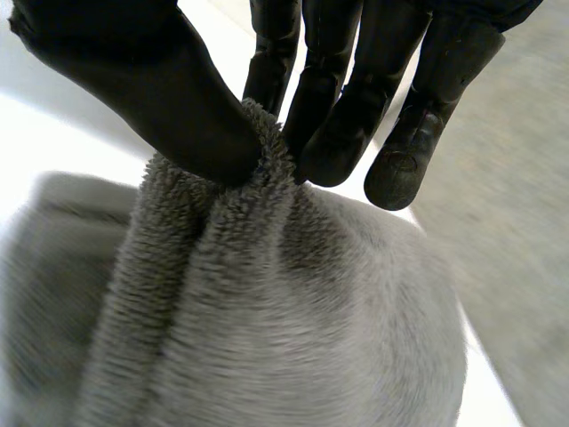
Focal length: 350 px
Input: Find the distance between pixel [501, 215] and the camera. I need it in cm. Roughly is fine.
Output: I'd estimate 63 centimetres.
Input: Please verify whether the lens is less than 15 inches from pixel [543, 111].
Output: No
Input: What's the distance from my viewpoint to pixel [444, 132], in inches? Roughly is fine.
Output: I'd say 30 inches.
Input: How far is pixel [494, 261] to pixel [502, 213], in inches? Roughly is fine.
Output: I get 4 inches.
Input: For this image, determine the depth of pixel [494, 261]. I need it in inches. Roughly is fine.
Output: Pixel [494, 261] sits about 24 inches away.
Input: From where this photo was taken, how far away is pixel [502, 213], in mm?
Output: Maybe 634 millimetres.
